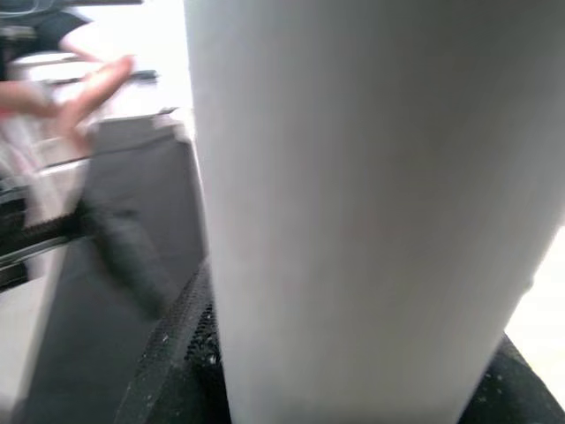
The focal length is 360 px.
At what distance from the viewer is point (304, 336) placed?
0.06 metres

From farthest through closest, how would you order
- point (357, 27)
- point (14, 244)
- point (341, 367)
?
point (14, 244) > point (341, 367) > point (357, 27)

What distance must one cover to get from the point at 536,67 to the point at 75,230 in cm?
16.2

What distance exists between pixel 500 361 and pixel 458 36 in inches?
2.24

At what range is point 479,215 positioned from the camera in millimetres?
44

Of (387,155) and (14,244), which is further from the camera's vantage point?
(14,244)

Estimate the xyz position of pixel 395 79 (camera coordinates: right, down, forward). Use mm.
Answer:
(12, -14, 38)

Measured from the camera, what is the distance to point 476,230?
0.148 feet

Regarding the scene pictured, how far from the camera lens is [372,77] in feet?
0.12

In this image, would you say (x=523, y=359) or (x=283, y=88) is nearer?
(x=283, y=88)

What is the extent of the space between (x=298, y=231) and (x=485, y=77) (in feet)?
0.09

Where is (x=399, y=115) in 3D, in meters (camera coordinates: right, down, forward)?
(0.013, -0.010, 0.039)

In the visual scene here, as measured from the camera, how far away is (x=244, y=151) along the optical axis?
1.80 inches

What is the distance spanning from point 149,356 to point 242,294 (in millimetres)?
21

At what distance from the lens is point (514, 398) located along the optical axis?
6.1 cm

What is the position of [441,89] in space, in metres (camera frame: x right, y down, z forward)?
(0.017, -0.013, 0.038)

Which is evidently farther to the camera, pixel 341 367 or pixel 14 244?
pixel 14 244

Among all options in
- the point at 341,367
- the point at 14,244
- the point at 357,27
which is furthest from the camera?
the point at 14,244

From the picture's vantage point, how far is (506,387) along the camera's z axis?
0.203 feet

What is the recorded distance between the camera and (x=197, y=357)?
6.2cm

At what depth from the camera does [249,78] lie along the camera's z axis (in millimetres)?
42

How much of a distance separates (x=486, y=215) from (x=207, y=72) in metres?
0.04
